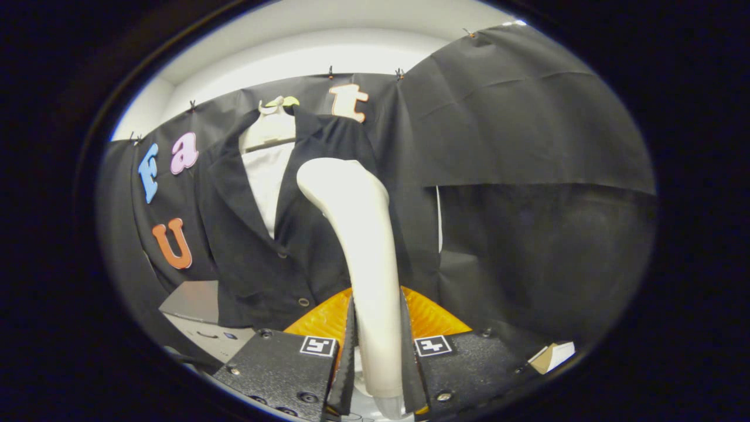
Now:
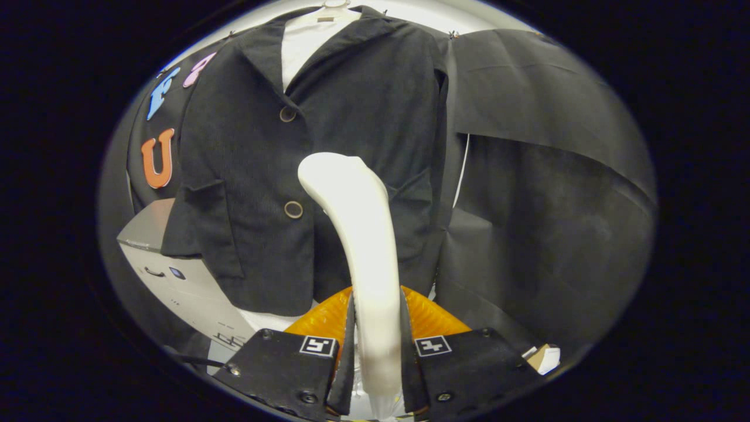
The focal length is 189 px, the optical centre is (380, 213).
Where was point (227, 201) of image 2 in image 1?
[263, 300]
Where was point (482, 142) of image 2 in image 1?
[448, 186]
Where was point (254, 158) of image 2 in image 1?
[271, 277]
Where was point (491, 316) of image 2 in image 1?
[502, 331]
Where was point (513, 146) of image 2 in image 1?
[473, 187]
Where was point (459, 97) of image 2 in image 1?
[417, 149]
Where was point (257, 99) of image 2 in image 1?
[257, 243]
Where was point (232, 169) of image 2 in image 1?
[260, 284]
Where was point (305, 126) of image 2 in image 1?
[294, 258]
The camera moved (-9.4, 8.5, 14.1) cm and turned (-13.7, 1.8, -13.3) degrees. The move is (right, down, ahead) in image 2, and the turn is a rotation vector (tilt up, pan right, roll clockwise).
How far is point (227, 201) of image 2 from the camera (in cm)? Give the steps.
Same point in image 1: (263, 300)
Lens distortion: too large to triangulate
Depth ≈ 16.7 cm
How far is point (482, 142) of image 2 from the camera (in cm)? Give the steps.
Same point in image 1: (448, 186)
Lens distortion: too large to triangulate
Depth ≈ 67.1 cm
